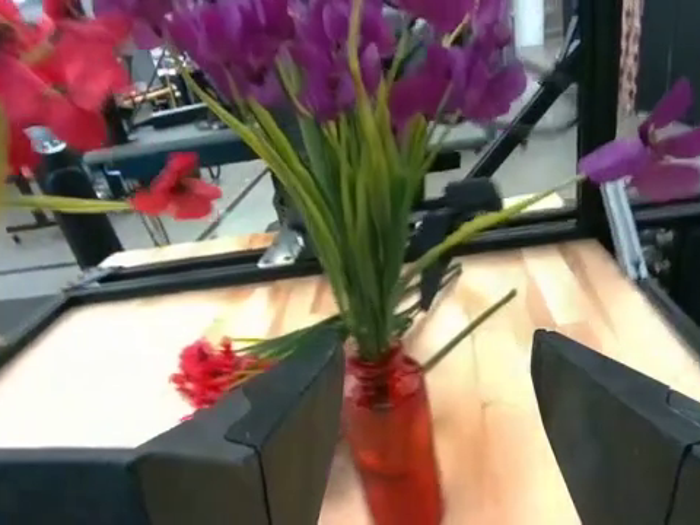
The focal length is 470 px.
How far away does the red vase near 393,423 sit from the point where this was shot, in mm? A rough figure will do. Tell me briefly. Around 247 mm.
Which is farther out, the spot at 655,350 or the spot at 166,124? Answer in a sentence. The spot at 166,124 lies farther out.
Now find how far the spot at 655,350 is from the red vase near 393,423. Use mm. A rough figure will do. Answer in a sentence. My estimate is 280 mm.
